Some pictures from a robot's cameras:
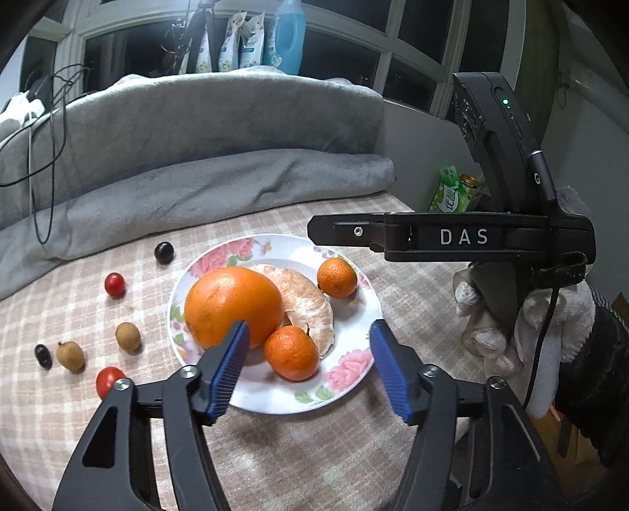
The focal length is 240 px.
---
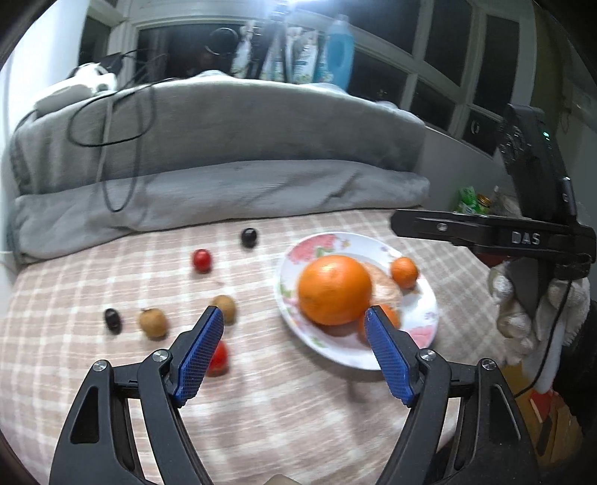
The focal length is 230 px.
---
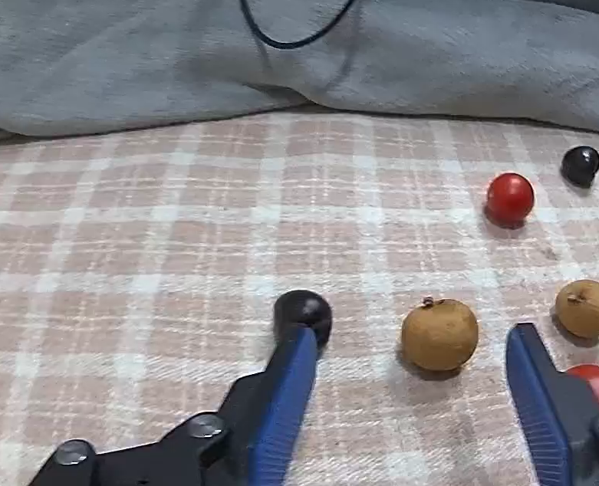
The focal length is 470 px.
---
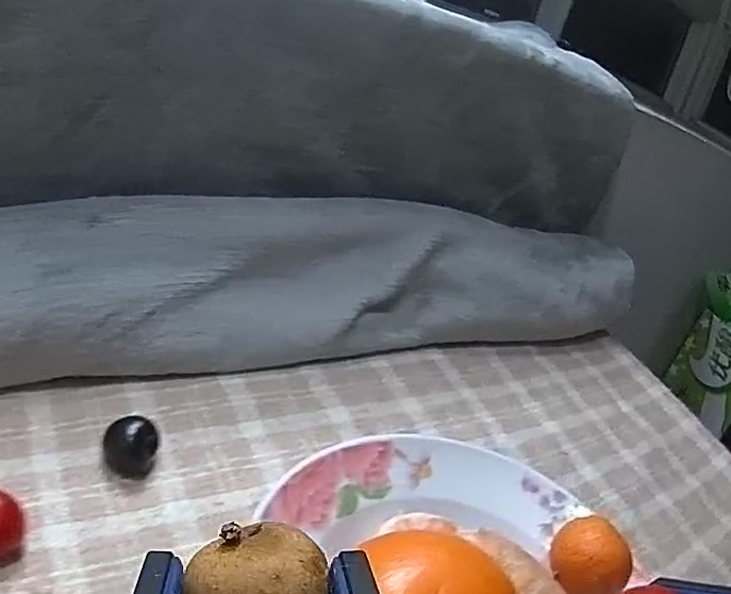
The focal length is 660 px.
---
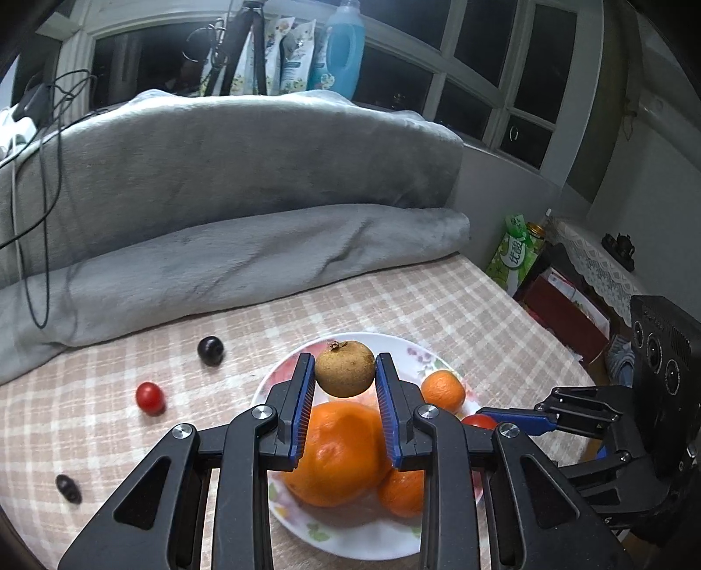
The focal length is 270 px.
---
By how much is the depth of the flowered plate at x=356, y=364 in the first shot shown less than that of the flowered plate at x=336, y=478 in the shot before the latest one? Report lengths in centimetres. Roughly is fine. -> 9 centimeters
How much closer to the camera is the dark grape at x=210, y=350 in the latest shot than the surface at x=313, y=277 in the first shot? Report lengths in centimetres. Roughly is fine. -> 4 centimeters
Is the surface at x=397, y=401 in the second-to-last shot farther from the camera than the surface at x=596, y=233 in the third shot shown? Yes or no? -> yes
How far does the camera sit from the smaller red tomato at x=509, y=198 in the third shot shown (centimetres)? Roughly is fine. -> approximately 21 centimeters
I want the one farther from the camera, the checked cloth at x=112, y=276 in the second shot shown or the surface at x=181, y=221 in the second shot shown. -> the surface at x=181, y=221 in the second shot shown
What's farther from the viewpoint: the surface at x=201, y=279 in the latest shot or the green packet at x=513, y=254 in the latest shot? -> the green packet at x=513, y=254 in the latest shot
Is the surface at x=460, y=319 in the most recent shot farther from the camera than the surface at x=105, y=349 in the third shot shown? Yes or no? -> yes
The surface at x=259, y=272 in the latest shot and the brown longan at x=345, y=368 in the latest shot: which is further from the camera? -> the surface at x=259, y=272 in the latest shot
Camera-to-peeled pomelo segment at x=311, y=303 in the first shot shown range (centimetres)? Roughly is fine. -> approximately 20 centimeters
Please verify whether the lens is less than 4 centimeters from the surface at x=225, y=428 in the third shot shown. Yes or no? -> no
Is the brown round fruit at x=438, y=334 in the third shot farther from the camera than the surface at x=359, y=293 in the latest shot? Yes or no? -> no
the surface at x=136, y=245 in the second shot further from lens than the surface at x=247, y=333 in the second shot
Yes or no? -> yes
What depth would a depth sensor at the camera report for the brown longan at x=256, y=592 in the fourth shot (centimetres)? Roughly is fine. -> approximately 10 centimeters
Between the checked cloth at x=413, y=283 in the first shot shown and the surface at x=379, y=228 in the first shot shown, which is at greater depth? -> the checked cloth at x=413, y=283 in the first shot shown
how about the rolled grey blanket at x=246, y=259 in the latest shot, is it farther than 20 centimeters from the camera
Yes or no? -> yes
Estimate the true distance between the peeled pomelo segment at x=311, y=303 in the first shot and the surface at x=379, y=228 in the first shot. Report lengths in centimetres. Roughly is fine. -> approximately 11 centimeters
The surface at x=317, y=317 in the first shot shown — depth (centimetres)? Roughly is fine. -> approximately 19 centimeters
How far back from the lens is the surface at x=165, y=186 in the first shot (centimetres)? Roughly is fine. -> approximately 26 centimeters
